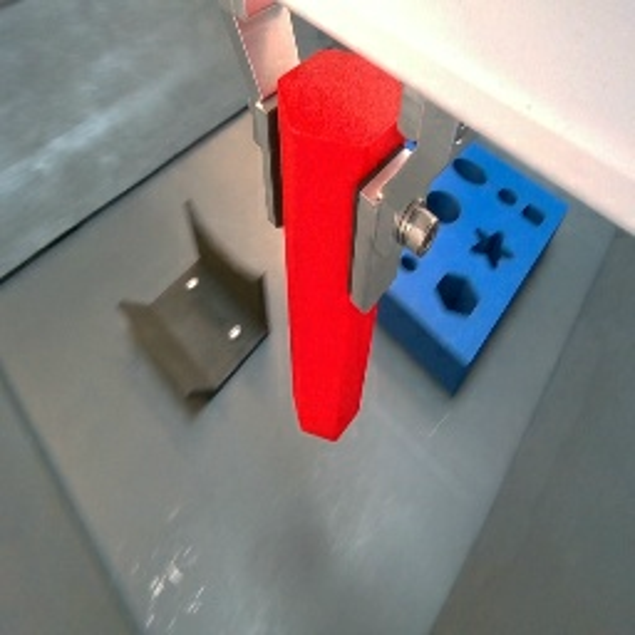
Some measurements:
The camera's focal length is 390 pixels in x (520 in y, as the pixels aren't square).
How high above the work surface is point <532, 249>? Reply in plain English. It's 4.9 cm up.
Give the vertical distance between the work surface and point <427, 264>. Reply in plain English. Its height is 4.9 cm.
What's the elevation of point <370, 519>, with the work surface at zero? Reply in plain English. It's 0.0 cm up.
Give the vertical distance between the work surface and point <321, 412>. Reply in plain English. It's 17.8 cm up.
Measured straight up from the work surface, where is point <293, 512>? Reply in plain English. Its height is 0.0 cm.
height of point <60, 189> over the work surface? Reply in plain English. Its height is 3.1 cm.
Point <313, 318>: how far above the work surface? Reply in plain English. Its height is 23.1 cm.
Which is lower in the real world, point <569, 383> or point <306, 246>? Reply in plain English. It's point <569, 383>.
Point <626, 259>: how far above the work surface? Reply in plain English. Its height is 2.8 cm.
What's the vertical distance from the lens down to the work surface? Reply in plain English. It's 35.6 cm up.
